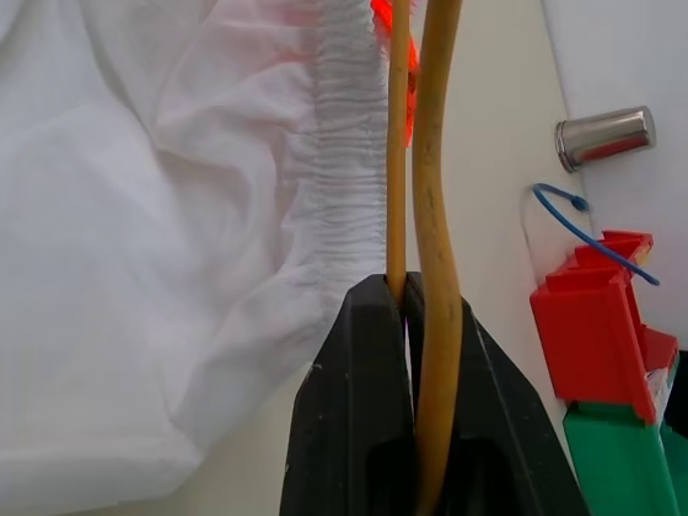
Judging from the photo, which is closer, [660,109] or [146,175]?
[146,175]

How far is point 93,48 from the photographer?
15.6 centimetres

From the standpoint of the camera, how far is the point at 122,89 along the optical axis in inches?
6.27

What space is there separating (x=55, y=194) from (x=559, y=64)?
59.4cm

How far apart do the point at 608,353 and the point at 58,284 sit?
415 millimetres

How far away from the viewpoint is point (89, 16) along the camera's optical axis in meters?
0.156

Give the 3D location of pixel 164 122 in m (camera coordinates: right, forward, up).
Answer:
(-0.058, 0.154, 0.044)

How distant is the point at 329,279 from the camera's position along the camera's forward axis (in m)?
0.125

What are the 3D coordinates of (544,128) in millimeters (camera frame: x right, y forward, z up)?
(221, 522, 143)

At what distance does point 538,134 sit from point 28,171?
1.588 ft

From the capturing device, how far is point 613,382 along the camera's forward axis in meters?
0.414

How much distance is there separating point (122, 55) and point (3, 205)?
63 mm

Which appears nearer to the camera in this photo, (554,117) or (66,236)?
(66,236)

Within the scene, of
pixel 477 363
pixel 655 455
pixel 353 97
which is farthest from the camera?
pixel 655 455

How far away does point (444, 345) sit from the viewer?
0.063 metres

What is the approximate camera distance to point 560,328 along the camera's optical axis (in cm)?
42.7

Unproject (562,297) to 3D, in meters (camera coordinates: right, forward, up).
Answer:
(0.190, 0.417, -0.035)

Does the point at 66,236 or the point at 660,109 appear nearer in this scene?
the point at 66,236

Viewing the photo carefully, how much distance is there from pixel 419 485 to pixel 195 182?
11.8 cm

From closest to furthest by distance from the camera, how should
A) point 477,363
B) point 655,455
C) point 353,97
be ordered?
point 477,363 → point 353,97 → point 655,455

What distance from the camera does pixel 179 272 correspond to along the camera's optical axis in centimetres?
15.5

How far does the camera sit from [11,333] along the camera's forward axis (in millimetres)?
129

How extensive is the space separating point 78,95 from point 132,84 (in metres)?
0.017
